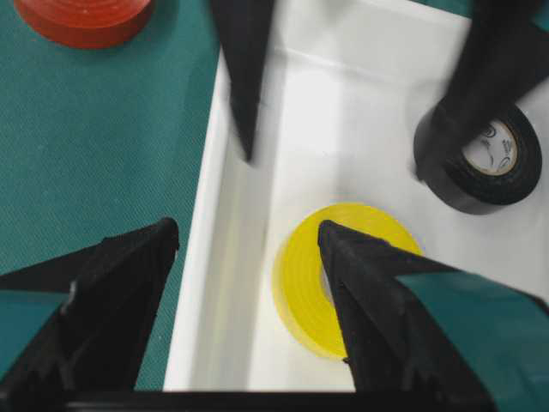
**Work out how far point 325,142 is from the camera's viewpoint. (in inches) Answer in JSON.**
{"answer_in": 11.9}

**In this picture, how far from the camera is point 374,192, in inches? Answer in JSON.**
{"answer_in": 11.8}

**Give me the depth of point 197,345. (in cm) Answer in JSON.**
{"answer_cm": 21.6}

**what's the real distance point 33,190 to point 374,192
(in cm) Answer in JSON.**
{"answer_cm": 17.2}

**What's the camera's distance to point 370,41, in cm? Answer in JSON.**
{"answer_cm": 30.7}

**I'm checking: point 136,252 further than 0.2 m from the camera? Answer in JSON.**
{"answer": false}

